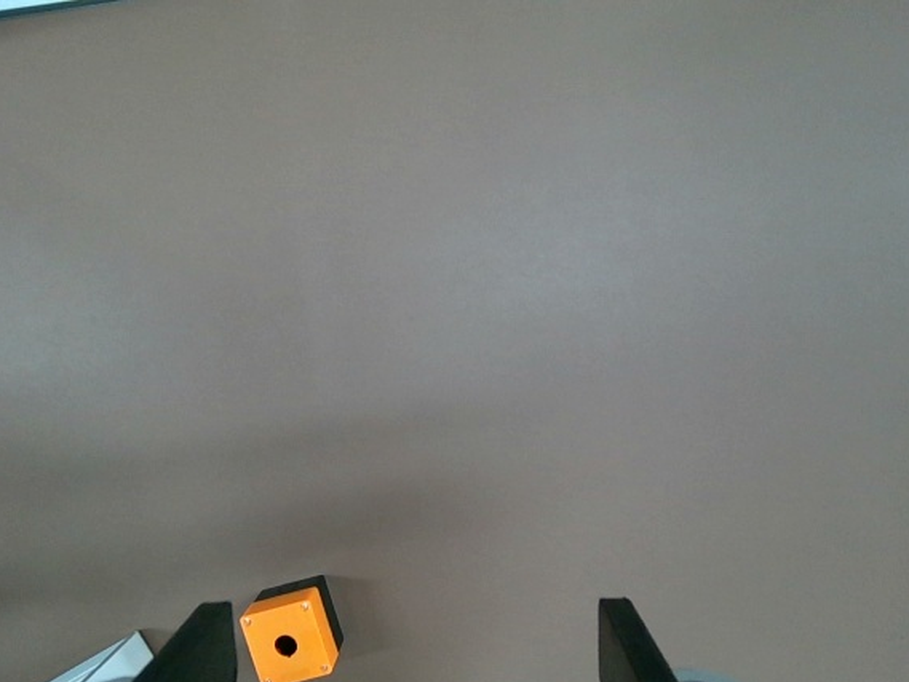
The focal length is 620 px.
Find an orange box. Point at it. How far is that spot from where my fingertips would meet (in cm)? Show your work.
Where the fingertips would meet: at (416, 610), depth ≈ 16.4 cm
Orange box: at (291, 626), depth ≈ 59.2 cm
Ahead = object depth - fingertip depth = 59.2 - 16.4 = 42.8 cm
Right of the fingertips ≈ -14.9 cm
Down from the fingertips ≈ 17.2 cm
Straight-line distance = √(ahead² + right² + down²) = √(42.8² + (-14.9)² + 17.2²) = 48.5 cm
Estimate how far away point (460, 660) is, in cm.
65.7
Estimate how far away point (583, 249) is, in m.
0.609
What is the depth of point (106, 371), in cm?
63.2
